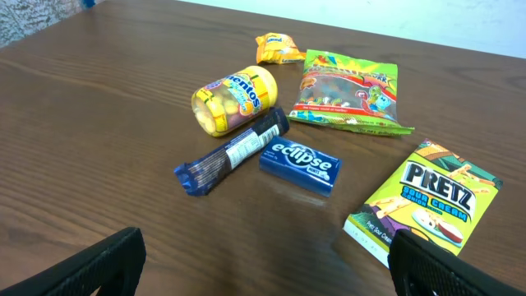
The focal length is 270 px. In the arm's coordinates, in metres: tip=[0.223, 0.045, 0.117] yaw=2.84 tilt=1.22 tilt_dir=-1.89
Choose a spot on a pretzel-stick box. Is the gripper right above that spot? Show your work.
Pretzel-stick box: at (431, 201)
Where the gripper would land: below the picture
Offset right in the picture ≈ 0.151 m
Offset up in the picture ≈ 0.086 m
Picture right, in the arm's axes = (cos(yaw), sin(yaw)) = (cos(2.84), sin(2.84)) = (-0.955, 0.297)
Picture up, in the arm's axes = (-sin(yaw), cos(yaw)) = (-0.297, -0.955)
Move = offset right * picture right + offset up * picture up = 0.151 * (-0.955, 0.297) + 0.086 * (-0.297, -0.955) = (-0.170, -0.037) m
New position = tip + move = (0.223, 0.045) + (-0.170, -0.037) = (0.053, 0.008) m
Distance to move = sqrt((-0.170)^2 + (-0.037)^2) = 0.174 m
Lined up (within 0.02 m)? 0.174 >= 0.02, so no
